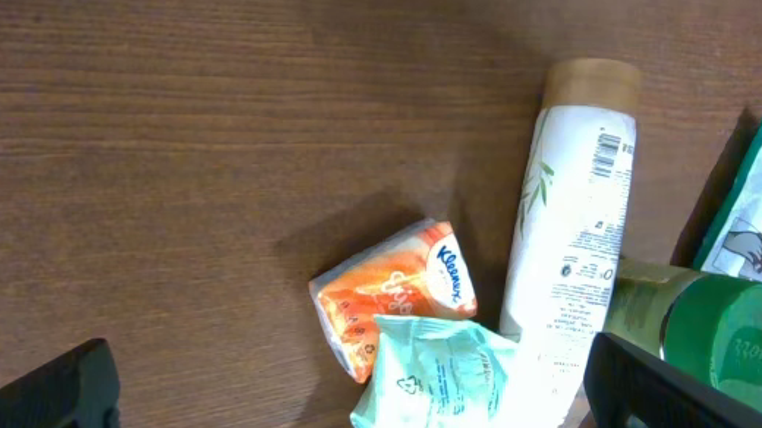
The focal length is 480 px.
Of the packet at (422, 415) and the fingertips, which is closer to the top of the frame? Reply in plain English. The fingertips are closer to the top edge than the packet at (422, 415).
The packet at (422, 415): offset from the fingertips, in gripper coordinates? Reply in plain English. The TCP reaches the packet at (422, 415) after a tool-frame translation of 0.03m to the right, 0.11m down and 0.08m forward.
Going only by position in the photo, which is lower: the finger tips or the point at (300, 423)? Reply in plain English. The point at (300, 423) is lower in the photo.
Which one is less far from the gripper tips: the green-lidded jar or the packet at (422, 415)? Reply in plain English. Of the green-lidded jar and the packet at (422, 415), the one closer to the gripper's fingertips is the packet.
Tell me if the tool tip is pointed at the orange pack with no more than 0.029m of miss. No.
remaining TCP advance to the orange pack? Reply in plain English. Along the tool axis, the orange pack sits beyond the tool tip by 0.11m.
